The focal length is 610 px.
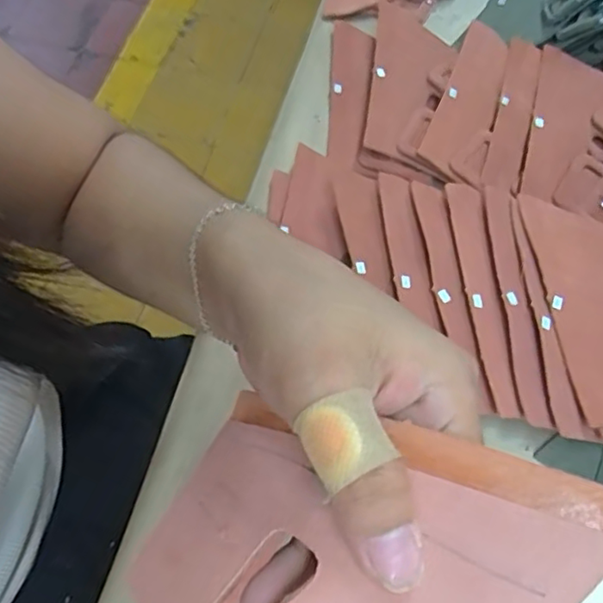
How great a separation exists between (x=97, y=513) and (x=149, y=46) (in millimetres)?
1375

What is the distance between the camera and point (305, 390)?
0.164 m

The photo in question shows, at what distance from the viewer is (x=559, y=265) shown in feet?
1.101

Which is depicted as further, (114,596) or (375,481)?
(114,596)

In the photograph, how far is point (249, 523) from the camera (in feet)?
0.618

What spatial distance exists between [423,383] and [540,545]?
5.3cm

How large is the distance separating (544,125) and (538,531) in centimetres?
32.5

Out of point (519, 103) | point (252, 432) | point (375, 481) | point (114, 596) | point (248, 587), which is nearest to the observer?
point (375, 481)

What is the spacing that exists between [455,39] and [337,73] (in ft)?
0.311

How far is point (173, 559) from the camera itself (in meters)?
0.199

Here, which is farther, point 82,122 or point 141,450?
point 141,450

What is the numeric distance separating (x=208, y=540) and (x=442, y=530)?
0.076 meters

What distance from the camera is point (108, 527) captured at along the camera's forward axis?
1.323ft

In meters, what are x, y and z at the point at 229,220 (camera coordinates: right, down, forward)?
(-0.025, -0.030, 0.235)

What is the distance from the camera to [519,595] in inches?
5.87

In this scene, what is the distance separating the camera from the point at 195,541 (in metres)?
0.197

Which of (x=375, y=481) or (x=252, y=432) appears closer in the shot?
(x=375, y=481)

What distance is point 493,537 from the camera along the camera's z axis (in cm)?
15.5

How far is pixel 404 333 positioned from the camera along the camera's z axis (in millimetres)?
178

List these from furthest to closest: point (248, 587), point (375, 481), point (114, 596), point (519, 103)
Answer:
point (519, 103)
point (114, 596)
point (248, 587)
point (375, 481)

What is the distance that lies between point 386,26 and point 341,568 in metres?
0.427

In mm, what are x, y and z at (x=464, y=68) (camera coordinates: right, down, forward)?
(122, -171, 441)

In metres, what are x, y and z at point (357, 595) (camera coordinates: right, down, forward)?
(0.016, 0.079, 0.161)
